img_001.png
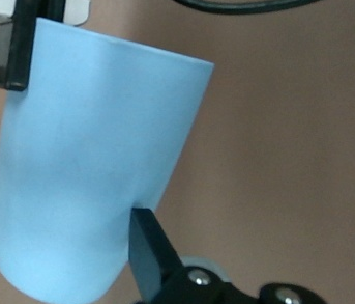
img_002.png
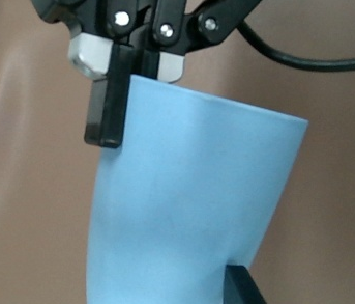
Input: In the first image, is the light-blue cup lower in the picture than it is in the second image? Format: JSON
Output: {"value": "no"}
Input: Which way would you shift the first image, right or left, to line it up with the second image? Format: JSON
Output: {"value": "right"}
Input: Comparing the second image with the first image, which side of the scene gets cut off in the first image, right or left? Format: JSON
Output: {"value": "left"}
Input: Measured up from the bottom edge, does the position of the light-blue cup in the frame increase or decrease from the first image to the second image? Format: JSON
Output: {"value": "decrease"}
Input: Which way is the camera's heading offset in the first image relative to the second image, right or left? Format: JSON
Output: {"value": "right"}
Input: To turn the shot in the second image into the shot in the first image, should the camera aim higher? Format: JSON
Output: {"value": "no"}
